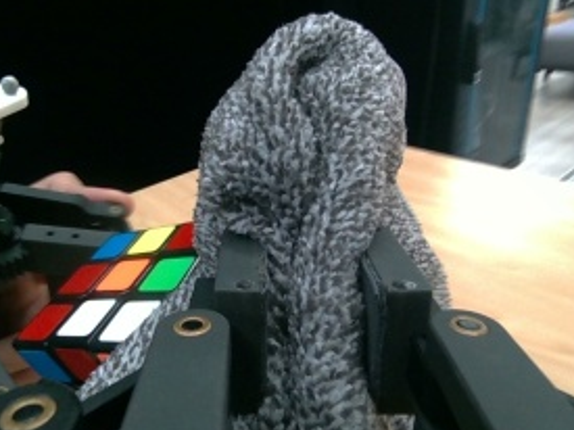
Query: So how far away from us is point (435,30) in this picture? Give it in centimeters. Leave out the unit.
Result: 131.6
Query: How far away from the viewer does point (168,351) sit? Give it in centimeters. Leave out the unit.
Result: 6.2
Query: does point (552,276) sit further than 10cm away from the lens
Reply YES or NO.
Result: YES
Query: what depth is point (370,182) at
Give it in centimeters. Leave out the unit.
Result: 8.5
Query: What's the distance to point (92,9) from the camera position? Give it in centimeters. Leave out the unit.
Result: 94.4
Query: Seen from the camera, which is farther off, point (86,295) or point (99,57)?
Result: point (99,57)
